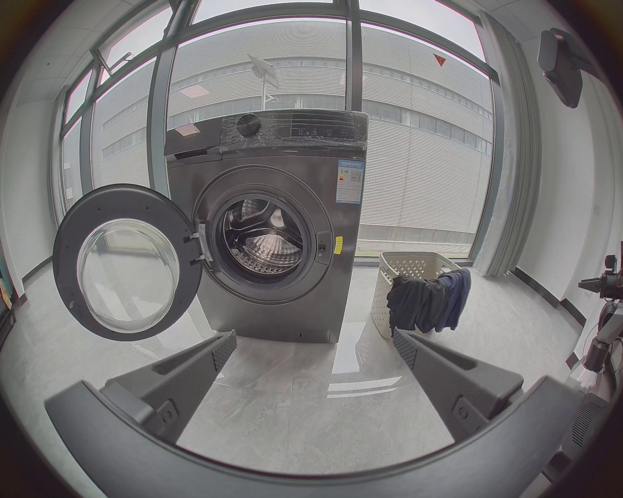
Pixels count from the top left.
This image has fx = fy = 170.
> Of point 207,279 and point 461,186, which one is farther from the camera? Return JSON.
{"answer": "point 461,186"}
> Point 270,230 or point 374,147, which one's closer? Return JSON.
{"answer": "point 270,230"}
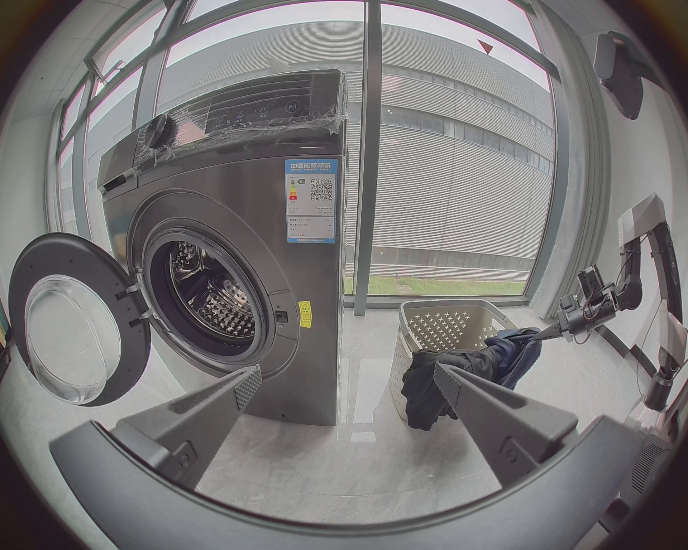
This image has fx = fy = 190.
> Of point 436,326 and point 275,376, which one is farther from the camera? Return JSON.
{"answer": "point 436,326"}
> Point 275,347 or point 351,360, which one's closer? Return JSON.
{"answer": "point 275,347"}
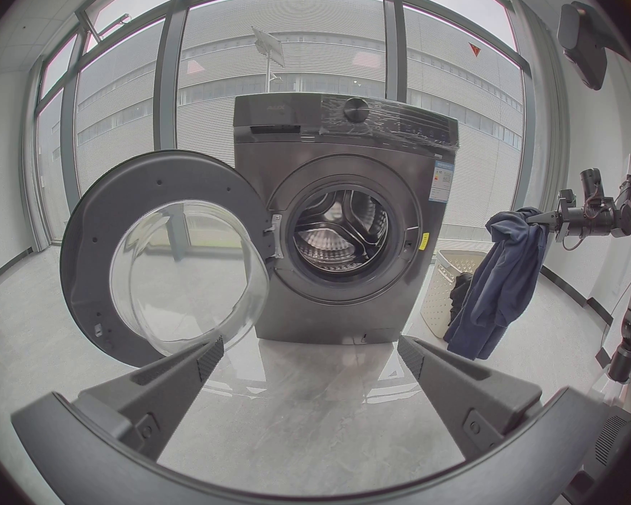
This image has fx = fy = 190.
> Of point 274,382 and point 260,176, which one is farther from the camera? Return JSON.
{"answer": "point 274,382"}
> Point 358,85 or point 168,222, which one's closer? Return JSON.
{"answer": "point 168,222"}
